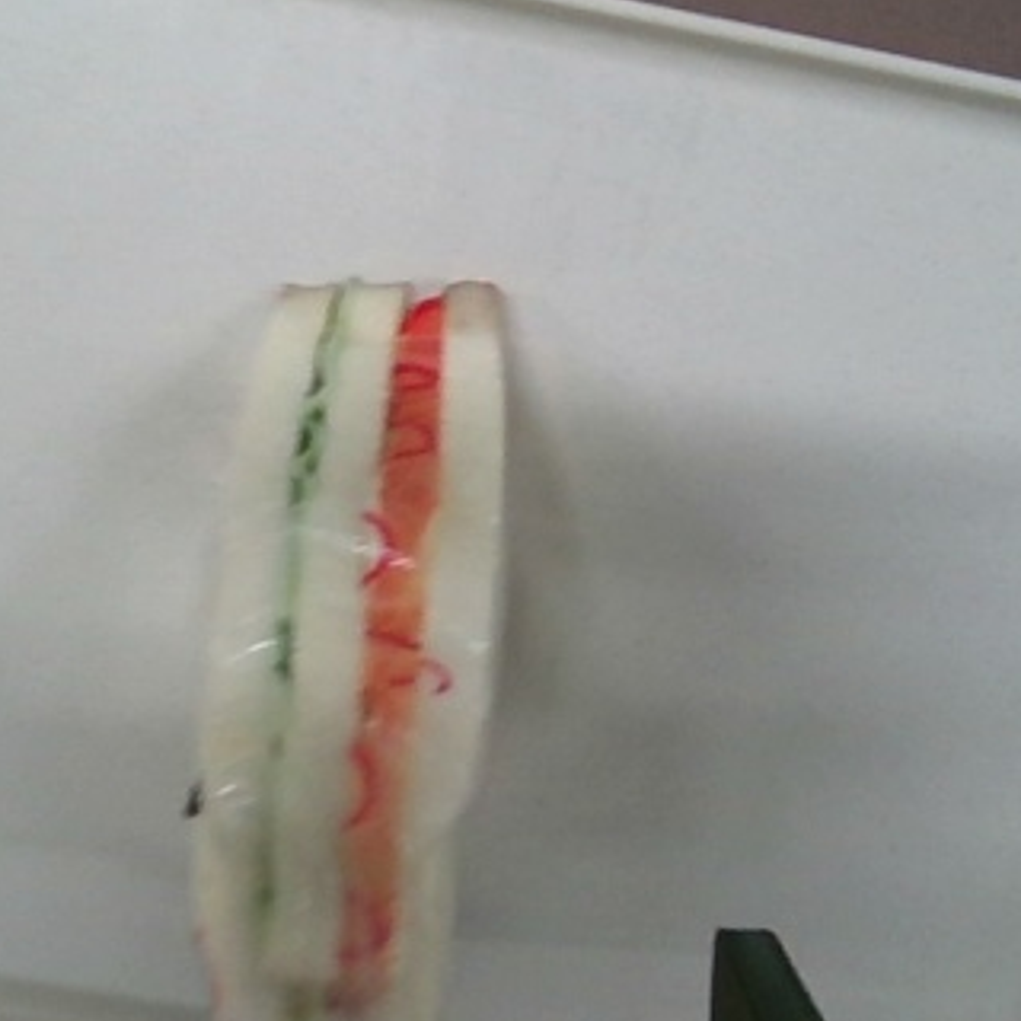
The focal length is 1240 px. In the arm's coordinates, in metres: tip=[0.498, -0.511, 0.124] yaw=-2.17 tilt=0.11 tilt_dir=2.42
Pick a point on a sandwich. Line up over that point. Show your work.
Sandwich: at (352, 760)
Going straight down, the gripper lands at: (375, 811)
Gap right in the image ~ -0.004 m
Gap up in the image ~ 0.006 m
Image right, in the arm's axes = (cos(yaw), sin(yaw)) = (cos(-2.17), sin(-2.17)) = (-0.564, -0.826)
Image up, in the arm's axes = (-sin(yaw), cos(yaw)) = (0.826, -0.564)
Move = gap right * image right + gap up * image up = -0.004 * (-0.564, -0.826) + 0.006 * (0.826, -0.564) = (0.007, 0.000) m
New position = tip + move = (0.498, -0.511) + (0.007, 0.000) = (0.505, -0.511) m
Distance to move = sqrt(0.007**2 + 0.000**2) = 0.007 m
Lined up before the move (within 0.02 m)? 0.007 < 0.02, so yes
